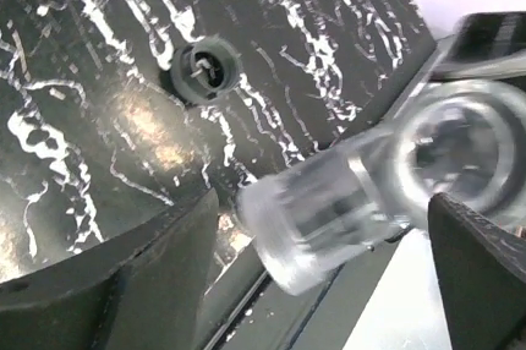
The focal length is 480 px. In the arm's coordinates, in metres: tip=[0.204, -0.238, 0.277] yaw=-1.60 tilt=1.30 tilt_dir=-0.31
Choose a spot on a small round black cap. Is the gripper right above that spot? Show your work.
Small round black cap: at (207, 67)
Going straight down, the gripper lands at: (49, 247)
Error right in the image ~ 0.107 m
Error up in the image ~ 0.175 m
Image right, in the arm's axes = (cos(yaw), sin(yaw)) = (cos(-1.60), sin(-1.60)) = (-0.029, -1.000)
Image up, in the arm's axes = (-sin(yaw), cos(yaw)) = (1.000, -0.029)
Move = error right * image right + error up * image up = 0.107 * (-0.029, -1.000) + 0.175 * (1.000, -0.029) = (0.172, -0.112) m
Target = tip + move = (0.204, -0.238) + (0.172, -0.112) = (0.376, -0.350) m
Distance to move = sqrt(0.172**2 + (-0.112)**2) = 0.205 m
Lined up (within 0.02 m)? 0.205 >= 0.02, so no
